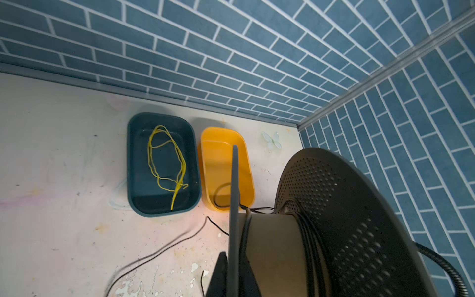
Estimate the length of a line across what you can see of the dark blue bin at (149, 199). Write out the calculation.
True span ≈ 24.6 cm
Opposite edges: (158, 114), (166, 214)
Apparent span = √((166 - 158)² + (214 - 114)²) = 100 px
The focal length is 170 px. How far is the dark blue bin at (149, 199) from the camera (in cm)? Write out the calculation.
Distance from the camera = focal length · true span / apparent span = 170 · 24.6 / 100 = 41.8 cm
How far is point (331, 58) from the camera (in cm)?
53.8
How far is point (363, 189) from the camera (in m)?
0.08
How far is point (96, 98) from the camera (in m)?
0.44
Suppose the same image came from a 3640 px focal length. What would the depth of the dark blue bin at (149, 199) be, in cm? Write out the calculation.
Distance from the camera = focal length · true span / apparent span = 3640 · 24.6 / 100 = 895.4 cm
